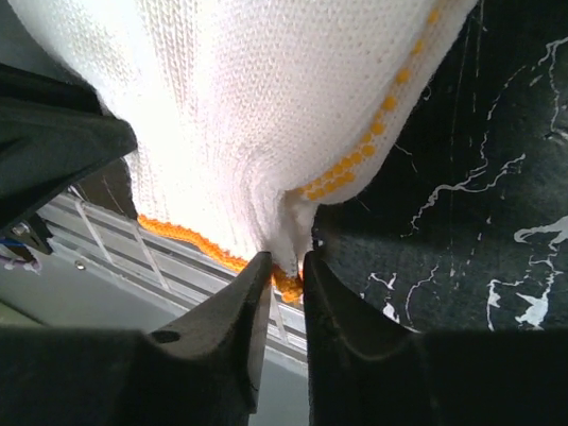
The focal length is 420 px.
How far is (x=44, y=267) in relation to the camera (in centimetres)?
40.5

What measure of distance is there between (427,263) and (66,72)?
14.7cm

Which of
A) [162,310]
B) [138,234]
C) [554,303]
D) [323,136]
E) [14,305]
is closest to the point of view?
[323,136]

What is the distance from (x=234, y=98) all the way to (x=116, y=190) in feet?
0.449

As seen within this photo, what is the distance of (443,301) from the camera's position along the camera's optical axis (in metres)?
0.153

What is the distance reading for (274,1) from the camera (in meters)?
0.089

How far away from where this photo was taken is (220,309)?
0.296ft

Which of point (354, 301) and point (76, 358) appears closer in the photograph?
point (76, 358)

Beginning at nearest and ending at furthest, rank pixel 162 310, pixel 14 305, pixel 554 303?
pixel 554 303
pixel 162 310
pixel 14 305

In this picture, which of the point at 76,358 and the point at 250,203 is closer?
the point at 76,358

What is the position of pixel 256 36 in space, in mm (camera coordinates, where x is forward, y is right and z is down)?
(97, -6, -41)

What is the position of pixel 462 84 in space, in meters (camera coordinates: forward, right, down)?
(0.096, 0.042, -0.030)

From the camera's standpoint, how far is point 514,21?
0.082 metres

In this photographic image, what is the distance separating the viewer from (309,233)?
0.150 m

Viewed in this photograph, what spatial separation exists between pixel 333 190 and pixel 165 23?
65 mm

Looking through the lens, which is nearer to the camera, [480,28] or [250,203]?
[480,28]

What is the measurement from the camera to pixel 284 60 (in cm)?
9.7

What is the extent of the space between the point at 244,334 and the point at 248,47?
0.066 m

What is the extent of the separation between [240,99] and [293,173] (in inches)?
0.98

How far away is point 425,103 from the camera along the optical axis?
4.09 inches

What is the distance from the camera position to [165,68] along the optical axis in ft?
0.391

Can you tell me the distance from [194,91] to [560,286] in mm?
122

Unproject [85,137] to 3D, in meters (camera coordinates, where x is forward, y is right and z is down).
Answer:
(0.139, -0.066, -0.025)
